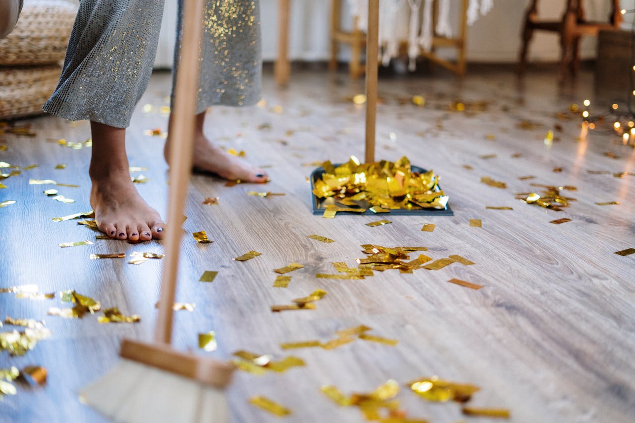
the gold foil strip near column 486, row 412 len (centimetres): 6.0
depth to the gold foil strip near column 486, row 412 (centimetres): 117.8
